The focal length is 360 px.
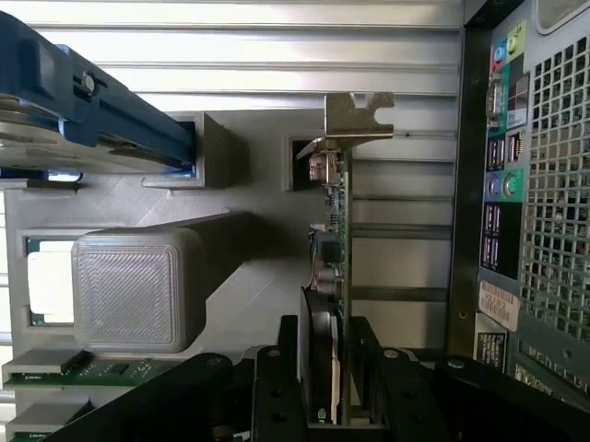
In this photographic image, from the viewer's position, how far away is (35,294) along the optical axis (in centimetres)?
21.4

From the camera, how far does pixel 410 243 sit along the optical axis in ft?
0.746

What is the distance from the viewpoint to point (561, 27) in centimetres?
14.4

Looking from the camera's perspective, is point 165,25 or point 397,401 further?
point 165,25

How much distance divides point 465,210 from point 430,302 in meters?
0.063

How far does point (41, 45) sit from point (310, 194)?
6.23 inches

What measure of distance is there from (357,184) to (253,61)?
3.93 inches

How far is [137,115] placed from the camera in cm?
12.6

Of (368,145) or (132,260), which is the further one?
(368,145)

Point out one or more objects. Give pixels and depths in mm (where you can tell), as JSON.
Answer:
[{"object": "gpu", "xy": [335, 231]}, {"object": "grey holder", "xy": [249, 183], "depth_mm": 221}]

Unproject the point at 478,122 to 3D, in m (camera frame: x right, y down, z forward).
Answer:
(0.102, -0.057, 0.200)

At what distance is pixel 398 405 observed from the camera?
3.08 inches

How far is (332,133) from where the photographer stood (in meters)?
0.098

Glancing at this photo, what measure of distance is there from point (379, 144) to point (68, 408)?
256mm

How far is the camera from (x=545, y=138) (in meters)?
0.152

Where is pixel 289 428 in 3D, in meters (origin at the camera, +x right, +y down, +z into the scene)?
(-0.001, 0.040, 0.071)

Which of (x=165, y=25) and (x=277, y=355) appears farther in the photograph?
(x=165, y=25)

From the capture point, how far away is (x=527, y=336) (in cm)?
16.0
